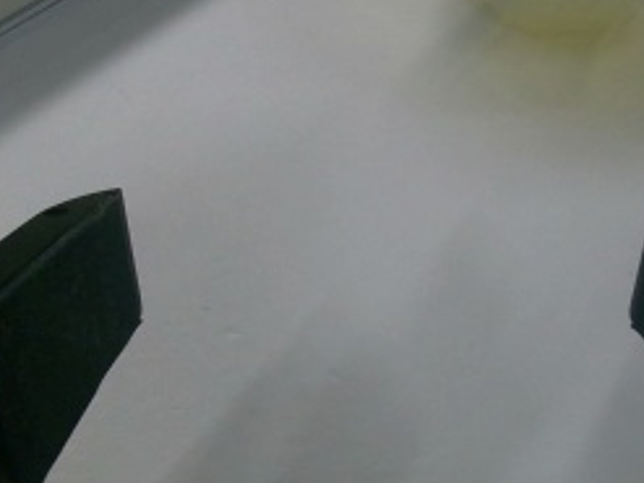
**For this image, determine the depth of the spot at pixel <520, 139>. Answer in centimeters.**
17.8 cm

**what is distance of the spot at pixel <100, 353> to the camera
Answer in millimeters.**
86 mm

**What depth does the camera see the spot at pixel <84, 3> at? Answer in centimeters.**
21.6 cm

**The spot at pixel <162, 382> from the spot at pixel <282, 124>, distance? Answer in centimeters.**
8.8 cm

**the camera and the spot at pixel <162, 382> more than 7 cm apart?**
yes

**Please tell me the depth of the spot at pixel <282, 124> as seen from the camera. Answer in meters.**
0.183 m

